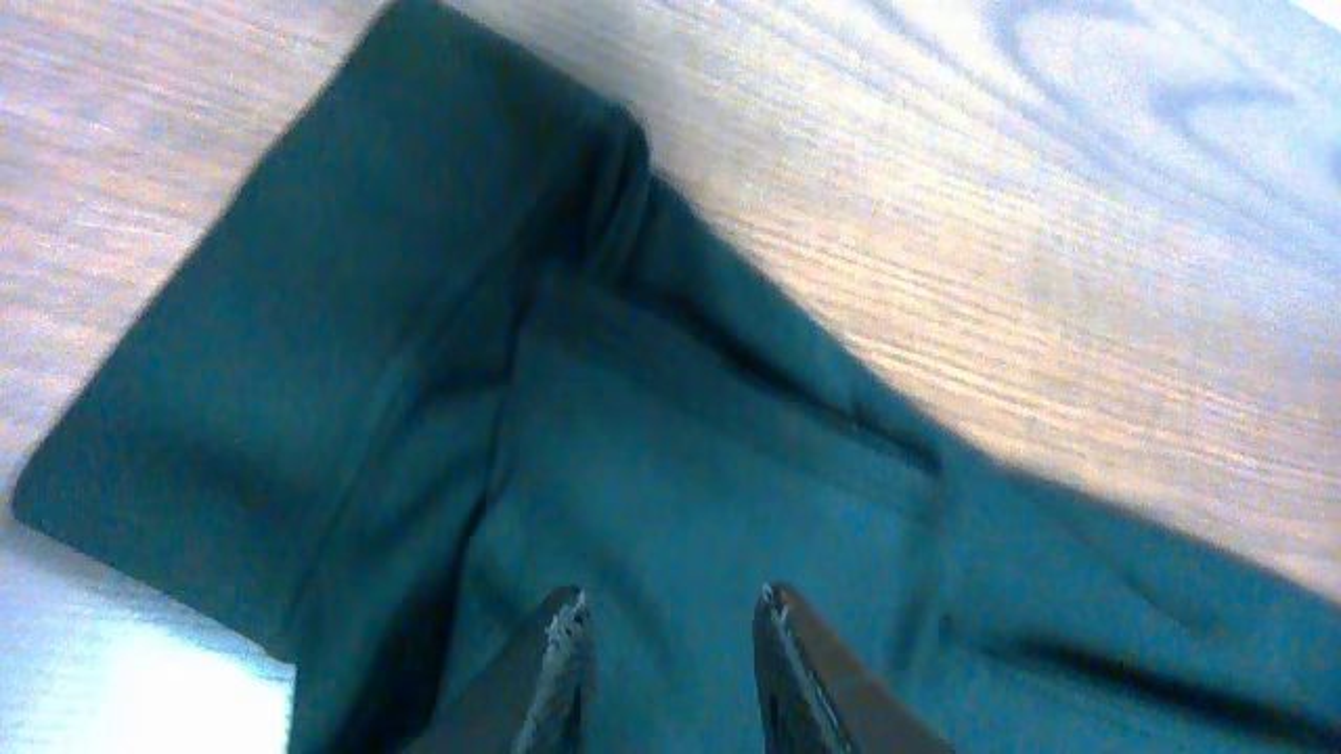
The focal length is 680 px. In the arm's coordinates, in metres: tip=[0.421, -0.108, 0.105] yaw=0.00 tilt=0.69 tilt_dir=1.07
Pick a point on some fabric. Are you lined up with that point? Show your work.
Fabric: pixel (464, 394)
Going straight down, the gripper lands at: (529, 539)
Offset right in the picture ≈ -0.020 m
Offset up in the picture ≈ 0.042 m
Picture right, in the arm's axes = (cos(yaw), sin(yaw)) = (cos(0.00), sin(0.00)) = (1.000, 0.000)
Picture up, in the arm's axes = (-sin(yaw), cos(yaw)) = (0.000, 1.000)
Move = offset right × picture right + offset up × picture up = -0.020 × (1.000, 0.000) + 0.042 × (0.000, 1.000) = (-0.020, 0.042) m
Goal = tip + move = (0.421, -0.108) + (-0.020, 0.042) = (0.401, -0.066) m
Distance to move = √((-0.020)² + 0.042²) = 0.047 m
Lined up (within 0.02 m)? 0.047 ≥ 0.02, so no
